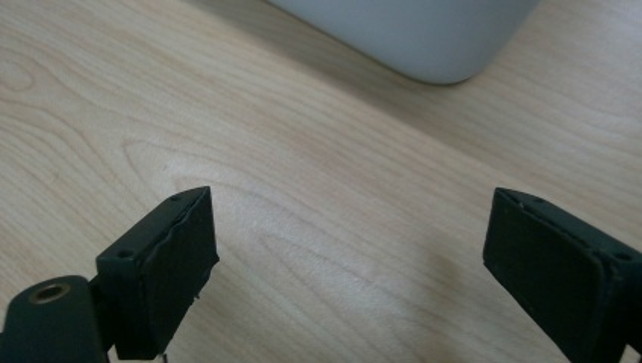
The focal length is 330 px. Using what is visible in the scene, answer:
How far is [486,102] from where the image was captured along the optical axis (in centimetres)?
14.5

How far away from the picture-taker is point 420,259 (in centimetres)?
11.5

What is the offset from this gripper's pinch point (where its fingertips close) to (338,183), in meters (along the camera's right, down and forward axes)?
(-0.002, -0.006, 0.013)

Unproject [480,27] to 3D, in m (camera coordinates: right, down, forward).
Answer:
(0.057, -0.054, 0.115)

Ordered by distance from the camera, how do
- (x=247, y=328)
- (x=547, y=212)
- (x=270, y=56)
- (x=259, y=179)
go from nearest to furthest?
(x=547, y=212) < (x=247, y=328) < (x=259, y=179) < (x=270, y=56)

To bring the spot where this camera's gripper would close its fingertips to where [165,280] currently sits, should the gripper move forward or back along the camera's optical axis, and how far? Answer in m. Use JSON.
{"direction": "back", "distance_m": 0.046}

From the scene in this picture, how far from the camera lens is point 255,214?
0.392ft

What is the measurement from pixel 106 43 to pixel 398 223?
15.3 cm

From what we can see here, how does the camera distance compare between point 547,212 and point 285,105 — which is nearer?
point 547,212

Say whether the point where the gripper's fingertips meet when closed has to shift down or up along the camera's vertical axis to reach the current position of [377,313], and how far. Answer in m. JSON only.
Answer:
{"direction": "down", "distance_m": 0.037}

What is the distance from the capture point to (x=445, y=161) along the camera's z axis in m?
0.132

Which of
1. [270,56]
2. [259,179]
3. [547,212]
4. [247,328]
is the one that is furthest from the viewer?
[270,56]

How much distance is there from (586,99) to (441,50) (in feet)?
0.256

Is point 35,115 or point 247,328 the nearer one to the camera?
point 247,328

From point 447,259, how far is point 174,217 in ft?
0.296

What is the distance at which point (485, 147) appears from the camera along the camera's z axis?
0.444 feet

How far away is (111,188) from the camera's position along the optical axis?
0.121 m

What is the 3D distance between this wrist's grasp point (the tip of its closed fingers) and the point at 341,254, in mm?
19

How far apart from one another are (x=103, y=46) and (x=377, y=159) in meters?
0.135

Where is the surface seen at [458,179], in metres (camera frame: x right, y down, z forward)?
(0.054, -0.001, 0.129)

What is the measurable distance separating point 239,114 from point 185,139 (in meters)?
0.024

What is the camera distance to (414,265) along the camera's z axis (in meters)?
0.114

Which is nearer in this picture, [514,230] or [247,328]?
[514,230]

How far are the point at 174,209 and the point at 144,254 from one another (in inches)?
0.67

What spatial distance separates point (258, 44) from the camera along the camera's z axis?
0.155 metres

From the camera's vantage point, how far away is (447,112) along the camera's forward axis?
0.466 feet

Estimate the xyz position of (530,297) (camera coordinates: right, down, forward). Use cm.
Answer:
(4.8, 2.7, 7.5)
